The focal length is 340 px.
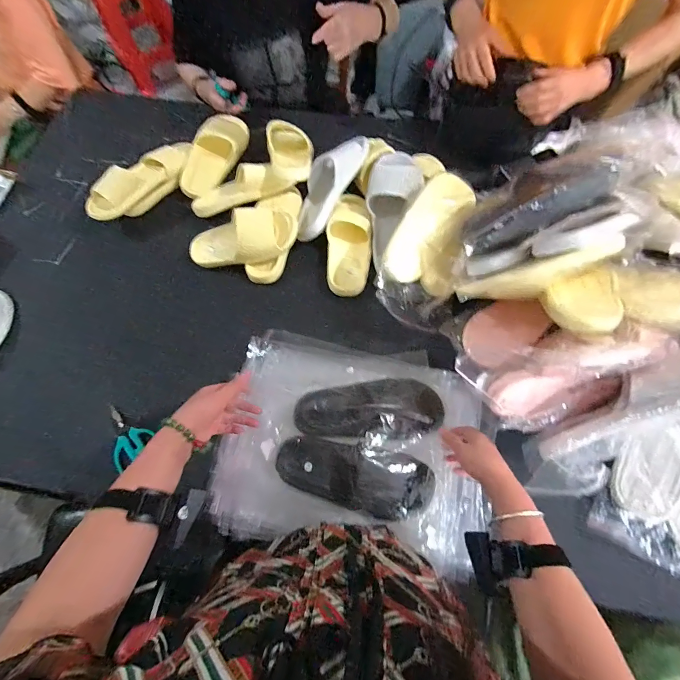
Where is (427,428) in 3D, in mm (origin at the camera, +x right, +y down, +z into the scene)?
(148, 151, 583)

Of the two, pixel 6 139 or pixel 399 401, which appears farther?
pixel 6 139

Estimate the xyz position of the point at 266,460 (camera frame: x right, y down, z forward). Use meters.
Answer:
(-0.129, 0.212, 0.602)

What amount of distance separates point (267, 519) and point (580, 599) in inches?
17.19

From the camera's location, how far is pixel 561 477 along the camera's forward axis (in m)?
0.46

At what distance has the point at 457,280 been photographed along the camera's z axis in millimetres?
614

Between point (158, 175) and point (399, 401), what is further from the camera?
point (158, 175)

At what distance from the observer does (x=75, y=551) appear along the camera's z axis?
350 millimetres

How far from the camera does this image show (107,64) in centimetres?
124.4

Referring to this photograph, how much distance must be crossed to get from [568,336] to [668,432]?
0.27 m

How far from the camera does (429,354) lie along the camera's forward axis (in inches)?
25.89

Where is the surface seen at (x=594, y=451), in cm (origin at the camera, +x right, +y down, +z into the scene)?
(40.3, 17.6, 54.3)

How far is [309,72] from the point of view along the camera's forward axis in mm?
1008

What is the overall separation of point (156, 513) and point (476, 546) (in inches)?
15.61

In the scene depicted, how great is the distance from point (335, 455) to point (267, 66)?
3.455ft

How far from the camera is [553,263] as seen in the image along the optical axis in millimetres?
513

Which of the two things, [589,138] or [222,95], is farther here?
[222,95]

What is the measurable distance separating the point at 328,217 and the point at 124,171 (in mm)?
471

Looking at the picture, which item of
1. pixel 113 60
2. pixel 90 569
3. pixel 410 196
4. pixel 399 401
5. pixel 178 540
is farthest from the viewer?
pixel 113 60

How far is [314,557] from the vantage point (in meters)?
0.34

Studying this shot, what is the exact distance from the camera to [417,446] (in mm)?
568

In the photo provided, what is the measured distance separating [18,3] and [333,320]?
3.970 ft

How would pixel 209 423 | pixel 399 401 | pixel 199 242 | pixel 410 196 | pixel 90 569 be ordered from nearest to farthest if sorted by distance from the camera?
pixel 90 569 → pixel 209 423 → pixel 399 401 → pixel 410 196 → pixel 199 242
